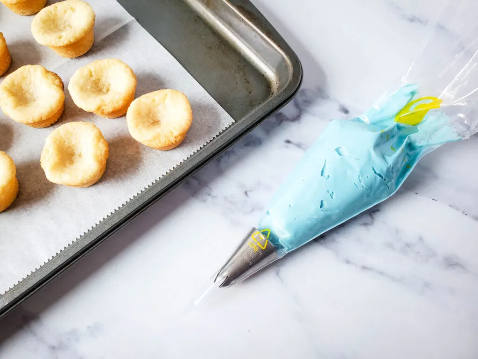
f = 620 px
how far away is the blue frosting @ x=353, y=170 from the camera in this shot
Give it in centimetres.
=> The depth is 37.9 cm.
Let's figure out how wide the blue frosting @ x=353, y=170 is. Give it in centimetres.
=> Approximately 5.5 cm.
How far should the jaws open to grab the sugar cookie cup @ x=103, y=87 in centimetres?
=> Roughly 4.6 cm.
